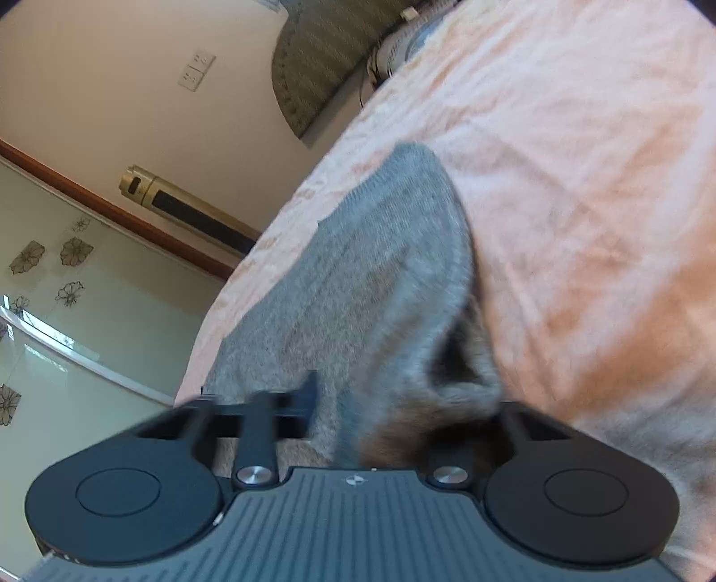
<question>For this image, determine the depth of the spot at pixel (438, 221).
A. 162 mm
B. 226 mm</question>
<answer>A.</answer>
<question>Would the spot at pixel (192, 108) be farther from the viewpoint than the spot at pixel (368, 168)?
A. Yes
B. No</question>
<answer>A.</answer>
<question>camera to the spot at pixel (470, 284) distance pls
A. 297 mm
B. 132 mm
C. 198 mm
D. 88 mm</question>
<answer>B.</answer>
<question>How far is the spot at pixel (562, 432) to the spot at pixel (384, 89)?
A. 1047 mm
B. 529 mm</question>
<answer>B.</answer>
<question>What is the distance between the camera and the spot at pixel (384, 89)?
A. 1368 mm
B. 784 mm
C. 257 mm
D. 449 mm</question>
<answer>D.</answer>
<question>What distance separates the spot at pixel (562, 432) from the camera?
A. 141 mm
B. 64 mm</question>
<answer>B.</answer>
